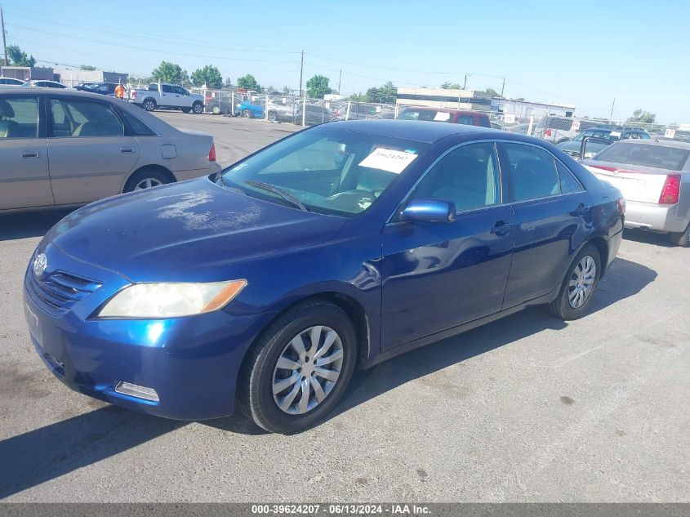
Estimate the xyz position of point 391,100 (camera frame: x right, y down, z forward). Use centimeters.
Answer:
(649, -2209, 7888)

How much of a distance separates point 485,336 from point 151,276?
2.92 metres

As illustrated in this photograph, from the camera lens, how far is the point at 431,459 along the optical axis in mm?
2977

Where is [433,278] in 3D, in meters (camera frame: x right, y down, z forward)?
(0.55, 0.12, 3.54)

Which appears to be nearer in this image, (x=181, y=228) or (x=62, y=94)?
(x=181, y=228)

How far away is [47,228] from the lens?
22.0 ft

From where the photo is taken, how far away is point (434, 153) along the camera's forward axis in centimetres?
376

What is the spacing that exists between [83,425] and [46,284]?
770 millimetres

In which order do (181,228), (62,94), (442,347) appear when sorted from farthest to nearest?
(62,94)
(442,347)
(181,228)

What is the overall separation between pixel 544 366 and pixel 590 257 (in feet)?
4.69

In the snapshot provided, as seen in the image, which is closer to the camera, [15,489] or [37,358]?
[15,489]

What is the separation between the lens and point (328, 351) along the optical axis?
3.14 meters

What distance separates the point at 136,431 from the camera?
9.82 feet

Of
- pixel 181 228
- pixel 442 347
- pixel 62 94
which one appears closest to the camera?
pixel 181 228

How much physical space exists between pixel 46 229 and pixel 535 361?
217 inches

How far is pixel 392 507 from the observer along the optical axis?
8.54 feet

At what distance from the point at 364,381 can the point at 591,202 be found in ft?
8.80

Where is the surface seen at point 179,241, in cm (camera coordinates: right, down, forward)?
(-86, -9, 292)

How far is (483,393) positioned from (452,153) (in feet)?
5.34

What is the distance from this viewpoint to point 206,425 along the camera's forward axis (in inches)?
122

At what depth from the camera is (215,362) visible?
267 centimetres

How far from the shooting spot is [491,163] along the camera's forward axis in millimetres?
4156

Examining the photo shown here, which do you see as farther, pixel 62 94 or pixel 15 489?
pixel 62 94
